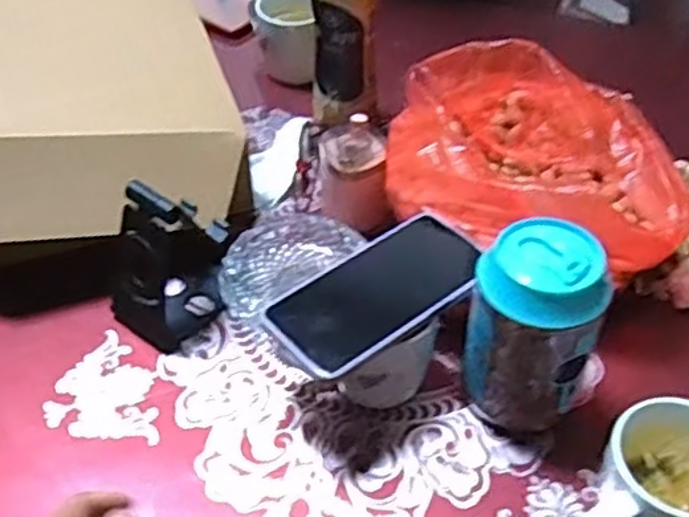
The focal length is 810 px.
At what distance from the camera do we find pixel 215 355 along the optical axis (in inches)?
24.97

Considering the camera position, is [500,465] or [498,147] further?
[498,147]

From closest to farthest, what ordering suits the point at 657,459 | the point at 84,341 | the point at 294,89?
the point at 657,459 → the point at 84,341 → the point at 294,89

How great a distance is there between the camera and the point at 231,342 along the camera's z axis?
645mm

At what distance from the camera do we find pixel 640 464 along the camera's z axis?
0.511m

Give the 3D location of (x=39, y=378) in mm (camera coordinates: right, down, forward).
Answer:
(-247, 97, 645)

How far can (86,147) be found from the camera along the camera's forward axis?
65.2 cm

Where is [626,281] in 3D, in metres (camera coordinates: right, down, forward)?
(0.219, 0.018, 0.643)

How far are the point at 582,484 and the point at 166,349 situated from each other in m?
0.321

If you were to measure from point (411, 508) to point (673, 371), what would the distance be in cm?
23.4

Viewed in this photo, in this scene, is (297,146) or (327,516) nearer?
(327,516)

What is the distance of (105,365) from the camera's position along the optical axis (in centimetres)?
62.8

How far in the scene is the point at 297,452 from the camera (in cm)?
57.4

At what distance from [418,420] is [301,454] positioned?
0.089 meters

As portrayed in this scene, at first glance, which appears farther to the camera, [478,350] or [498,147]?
[498,147]

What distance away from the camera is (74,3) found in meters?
0.801

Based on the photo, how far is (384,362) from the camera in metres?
0.560

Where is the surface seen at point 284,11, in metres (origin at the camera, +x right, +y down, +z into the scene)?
(-0.064, -0.264, 0.863)

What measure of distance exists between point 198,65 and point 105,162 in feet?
0.503

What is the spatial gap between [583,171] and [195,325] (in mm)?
355

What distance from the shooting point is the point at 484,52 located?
0.699 m

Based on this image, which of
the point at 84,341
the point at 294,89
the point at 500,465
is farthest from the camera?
the point at 294,89

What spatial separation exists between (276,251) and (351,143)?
4.41 inches
